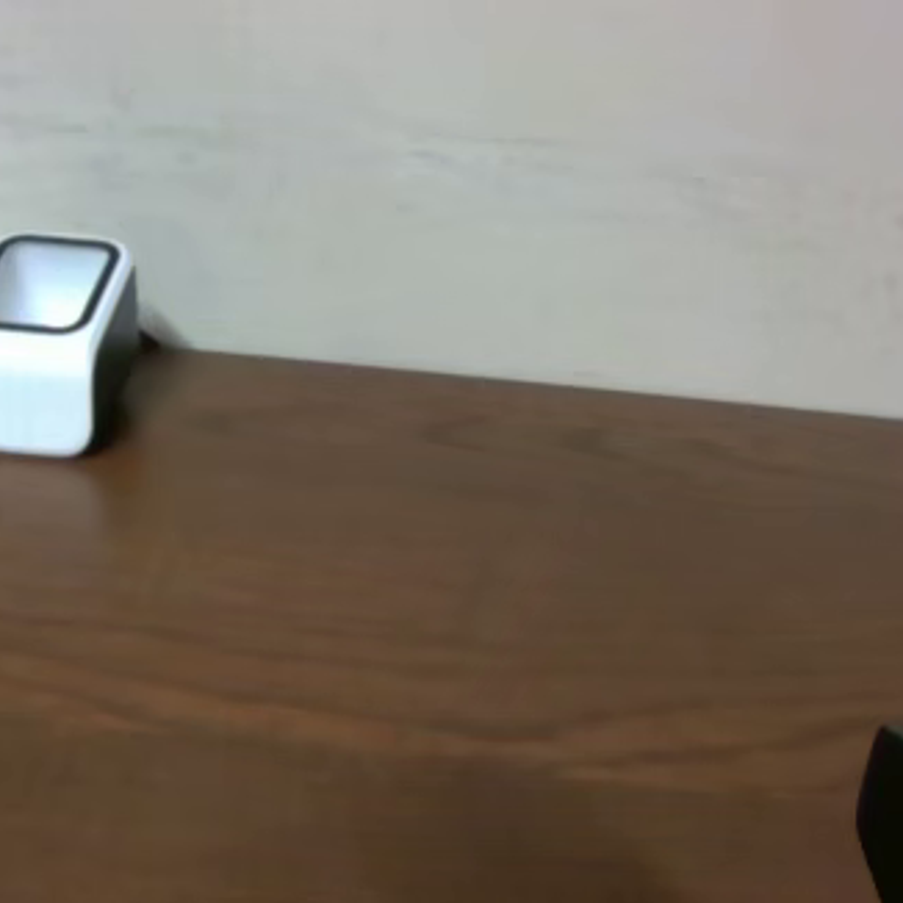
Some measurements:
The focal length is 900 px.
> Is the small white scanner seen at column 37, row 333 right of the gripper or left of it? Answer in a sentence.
To bring the tool in line with the small white scanner seen at column 37, row 333, nudge it left.
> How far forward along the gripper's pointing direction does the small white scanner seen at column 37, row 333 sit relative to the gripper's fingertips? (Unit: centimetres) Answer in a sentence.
Looking down the gripper's axis, the fingertips are behind the small white scanner seen at column 37, row 333 by 38.1 cm.
